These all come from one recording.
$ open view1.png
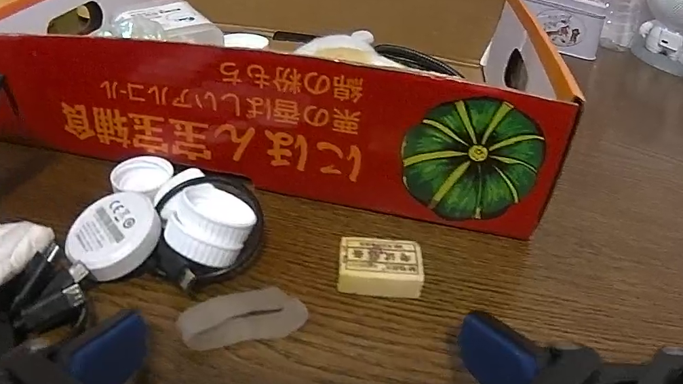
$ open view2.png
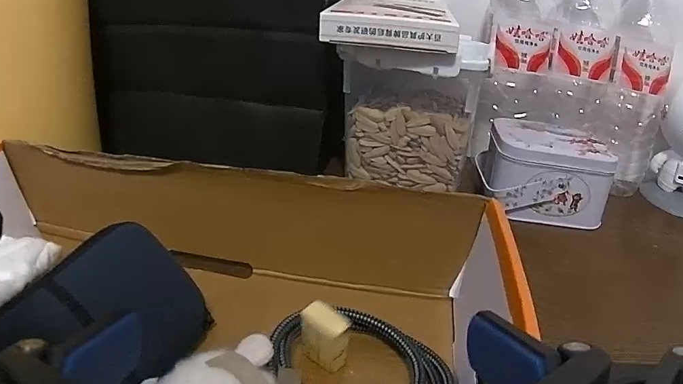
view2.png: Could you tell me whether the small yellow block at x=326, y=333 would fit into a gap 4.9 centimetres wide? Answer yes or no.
Yes.

